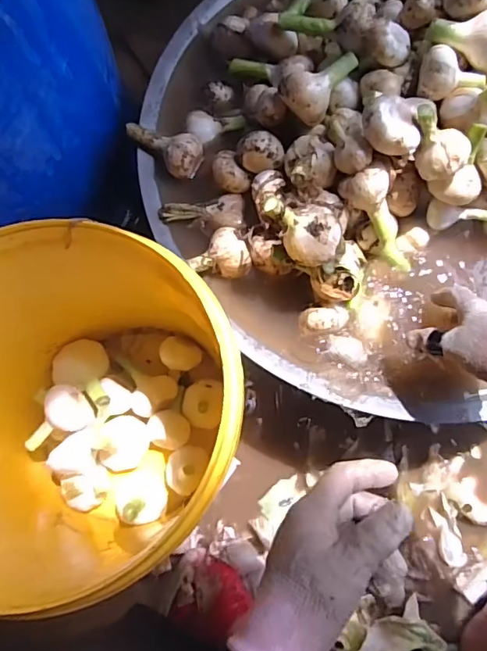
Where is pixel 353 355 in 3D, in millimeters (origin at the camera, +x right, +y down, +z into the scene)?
(120, 29, 541)

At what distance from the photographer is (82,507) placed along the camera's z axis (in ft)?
2.255

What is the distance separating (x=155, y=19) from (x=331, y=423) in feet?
2.689

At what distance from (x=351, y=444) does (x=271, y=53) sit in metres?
0.513

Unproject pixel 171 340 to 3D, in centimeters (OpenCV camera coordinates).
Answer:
(-9.3, 1.5, 71.7)

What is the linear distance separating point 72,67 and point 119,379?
1.265 feet

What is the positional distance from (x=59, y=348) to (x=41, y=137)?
11.35 inches

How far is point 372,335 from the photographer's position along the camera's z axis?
0.550 metres

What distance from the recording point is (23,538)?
2.076 feet

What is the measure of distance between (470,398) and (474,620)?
0.292 m

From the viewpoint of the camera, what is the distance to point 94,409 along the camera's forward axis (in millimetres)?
703

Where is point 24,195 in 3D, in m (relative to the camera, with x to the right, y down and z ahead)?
(-0.219, -0.136, 0.537)

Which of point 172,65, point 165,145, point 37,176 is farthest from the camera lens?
point 172,65

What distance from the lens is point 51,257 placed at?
51.3cm

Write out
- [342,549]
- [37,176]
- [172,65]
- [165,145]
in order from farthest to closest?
[172,65], [165,145], [37,176], [342,549]

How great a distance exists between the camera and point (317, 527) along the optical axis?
33.1 centimetres

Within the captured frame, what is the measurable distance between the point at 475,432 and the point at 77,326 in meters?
0.547

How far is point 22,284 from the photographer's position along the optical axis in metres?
0.525

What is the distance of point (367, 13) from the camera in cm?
52.5

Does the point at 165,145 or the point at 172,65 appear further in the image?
the point at 172,65

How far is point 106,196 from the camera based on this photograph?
67.3cm

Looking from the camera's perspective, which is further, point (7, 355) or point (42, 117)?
point (7, 355)

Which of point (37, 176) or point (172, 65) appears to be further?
point (172, 65)
